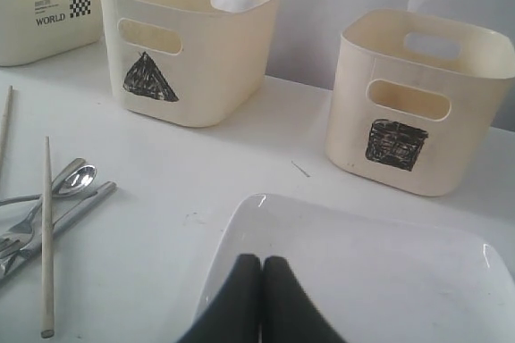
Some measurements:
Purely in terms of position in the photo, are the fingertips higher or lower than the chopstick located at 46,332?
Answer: In the photo, the fingertips appear higher than the chopstick located at 46,332.
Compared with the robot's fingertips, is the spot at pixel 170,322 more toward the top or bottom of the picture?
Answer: The spot at pixel 170,322 is nearer the bottom of the picture than the robot's fingertips.
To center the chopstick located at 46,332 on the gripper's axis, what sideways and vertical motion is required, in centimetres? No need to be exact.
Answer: To center the chopstick located at 46,332 on the tool axis, the gripper moves 14 centimetres to the left and 13 centimetres down.
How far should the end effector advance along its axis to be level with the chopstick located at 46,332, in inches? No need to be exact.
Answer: 5 inches ahead.
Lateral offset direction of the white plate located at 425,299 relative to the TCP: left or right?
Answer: Right, as far as I can tell.
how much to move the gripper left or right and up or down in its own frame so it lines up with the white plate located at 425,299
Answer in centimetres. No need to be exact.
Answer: The gripper should go 13 centimetres to the right and 15 centimetres down.
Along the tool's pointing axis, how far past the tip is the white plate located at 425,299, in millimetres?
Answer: About 194 millimetres.
